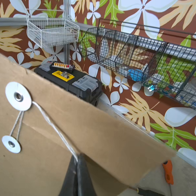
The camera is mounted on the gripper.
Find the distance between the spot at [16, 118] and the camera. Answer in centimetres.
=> Roughly 8.8 centimetres.
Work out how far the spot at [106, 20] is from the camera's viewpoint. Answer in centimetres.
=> Estimated at 58.4 centimetres.
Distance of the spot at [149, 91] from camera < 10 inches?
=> No.
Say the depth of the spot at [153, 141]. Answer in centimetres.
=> 8.1 centimetres from the camera.
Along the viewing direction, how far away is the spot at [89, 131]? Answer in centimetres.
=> I'd estimate 8.2 centimetres.
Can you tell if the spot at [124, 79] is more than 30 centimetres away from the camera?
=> Yes.
